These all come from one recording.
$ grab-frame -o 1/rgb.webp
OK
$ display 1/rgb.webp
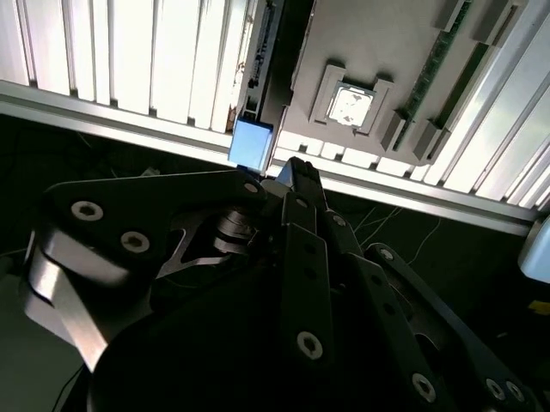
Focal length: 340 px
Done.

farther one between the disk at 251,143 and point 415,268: point 415,268
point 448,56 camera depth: 0.295 m
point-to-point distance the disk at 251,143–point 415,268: 1.579 m
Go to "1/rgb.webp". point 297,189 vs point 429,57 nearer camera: point 297,189
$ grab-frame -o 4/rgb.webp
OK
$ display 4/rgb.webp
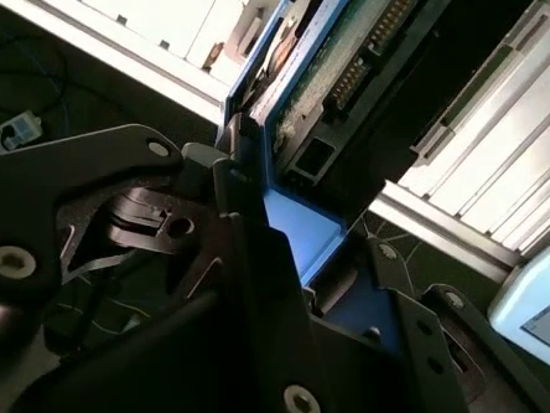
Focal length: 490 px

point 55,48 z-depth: 1.192 m
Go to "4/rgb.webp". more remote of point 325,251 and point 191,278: point 325,251
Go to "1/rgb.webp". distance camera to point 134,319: 0.070 m
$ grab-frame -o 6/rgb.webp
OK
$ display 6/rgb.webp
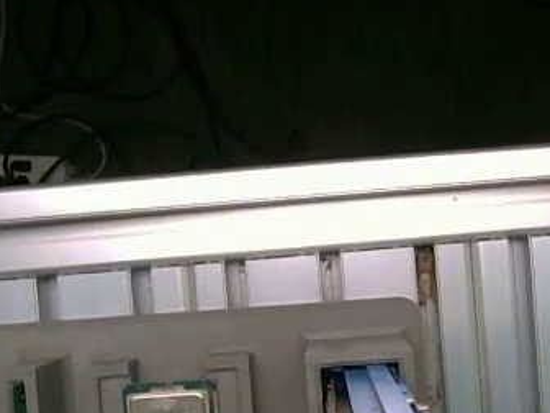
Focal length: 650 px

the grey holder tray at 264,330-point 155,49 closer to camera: the grey holder tray at 264,330
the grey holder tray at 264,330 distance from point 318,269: 0.034 m
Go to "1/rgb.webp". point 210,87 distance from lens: 0.331 m
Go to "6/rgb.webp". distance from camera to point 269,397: 0.260 m
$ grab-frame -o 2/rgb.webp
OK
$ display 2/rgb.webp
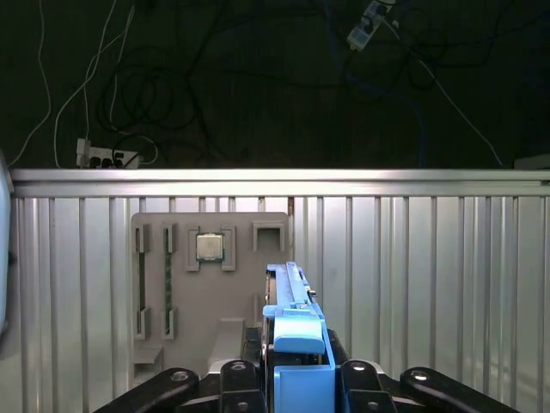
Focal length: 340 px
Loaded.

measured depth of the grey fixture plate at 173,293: 0.446 m
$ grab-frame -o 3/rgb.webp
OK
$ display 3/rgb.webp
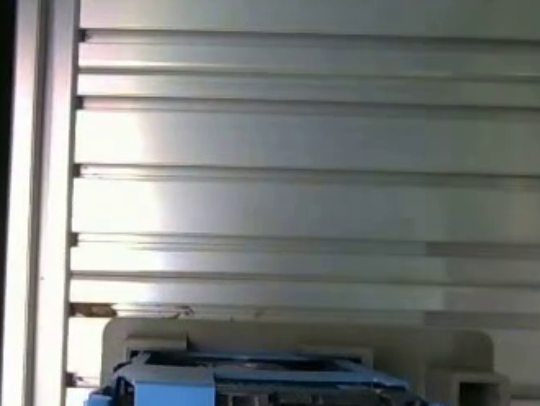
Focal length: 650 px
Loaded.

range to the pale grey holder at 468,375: 0.329 m
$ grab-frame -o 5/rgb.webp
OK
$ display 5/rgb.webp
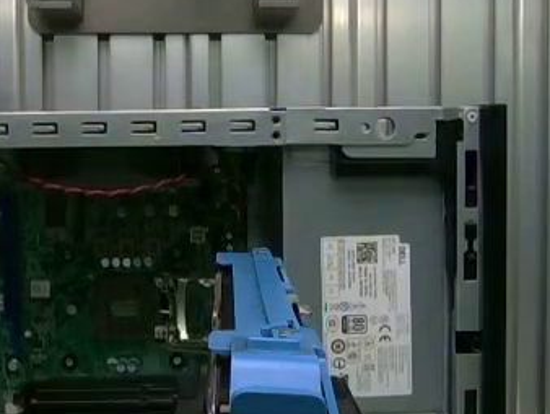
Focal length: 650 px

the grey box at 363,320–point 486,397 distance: 0.065 m
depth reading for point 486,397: 0.314 m
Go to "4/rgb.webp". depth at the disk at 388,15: 0.119 m
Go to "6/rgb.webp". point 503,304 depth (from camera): 0.263 m
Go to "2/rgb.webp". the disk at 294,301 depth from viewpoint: 0.153 m
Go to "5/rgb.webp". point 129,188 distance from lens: 0.296 m
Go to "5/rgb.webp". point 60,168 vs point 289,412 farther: point 60,168
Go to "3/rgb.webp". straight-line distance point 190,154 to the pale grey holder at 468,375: 0.189 m
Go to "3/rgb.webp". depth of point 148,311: 0.360 m
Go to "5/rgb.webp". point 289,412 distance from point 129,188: 0.196 m
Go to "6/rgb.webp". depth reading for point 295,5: 1.121 m
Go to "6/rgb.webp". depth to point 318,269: 0.271 m
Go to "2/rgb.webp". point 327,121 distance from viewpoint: 1.287 m
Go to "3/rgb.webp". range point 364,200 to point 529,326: 0.118 m
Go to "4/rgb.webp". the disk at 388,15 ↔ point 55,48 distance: 1.271 m
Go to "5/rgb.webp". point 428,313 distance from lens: 0.318 m
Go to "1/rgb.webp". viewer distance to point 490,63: 0.307 m
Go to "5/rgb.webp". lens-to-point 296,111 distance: 0.288 m
